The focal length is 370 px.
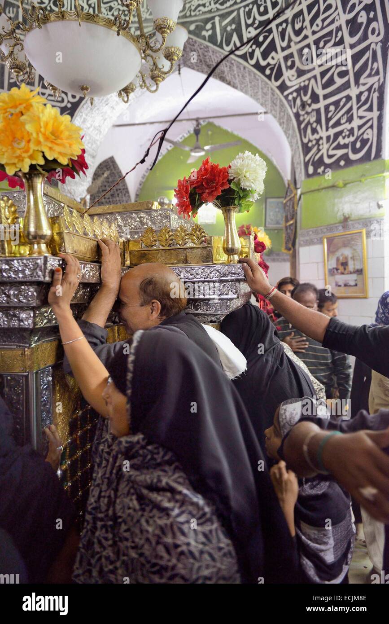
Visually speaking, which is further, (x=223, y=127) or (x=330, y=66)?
(x=223, y=127)

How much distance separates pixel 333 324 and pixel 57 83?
1.95 metres

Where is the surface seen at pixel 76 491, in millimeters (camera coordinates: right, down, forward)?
(-382, 580, 1200)

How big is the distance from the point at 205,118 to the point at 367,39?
19.3 feet

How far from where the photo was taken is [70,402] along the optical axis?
1.20 meters

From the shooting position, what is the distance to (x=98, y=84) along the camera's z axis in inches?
80.0

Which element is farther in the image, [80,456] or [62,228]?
[80,456]

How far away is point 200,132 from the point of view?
9.67 m

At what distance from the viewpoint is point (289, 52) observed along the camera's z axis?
4629 mm

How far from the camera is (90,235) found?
1233 mm

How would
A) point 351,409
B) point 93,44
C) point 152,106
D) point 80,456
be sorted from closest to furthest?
point 80,456 < point 93,44 < point 351,409 < point 152,106

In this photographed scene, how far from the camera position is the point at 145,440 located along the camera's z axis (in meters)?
0.80

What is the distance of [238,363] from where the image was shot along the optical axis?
1252mm

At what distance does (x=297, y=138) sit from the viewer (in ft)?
16.5

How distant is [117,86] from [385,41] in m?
3.15

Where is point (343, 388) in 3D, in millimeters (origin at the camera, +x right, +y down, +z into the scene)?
(1085, 562, 2713)

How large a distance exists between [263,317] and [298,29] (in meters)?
4.50

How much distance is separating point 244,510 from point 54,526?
1.69 ft

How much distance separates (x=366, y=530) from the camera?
108 cm

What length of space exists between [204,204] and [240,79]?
4.79 meters

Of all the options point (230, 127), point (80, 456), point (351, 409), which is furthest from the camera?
point (230, 127)

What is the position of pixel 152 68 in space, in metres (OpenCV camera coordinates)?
(-0.31, -1.83, 2.79)
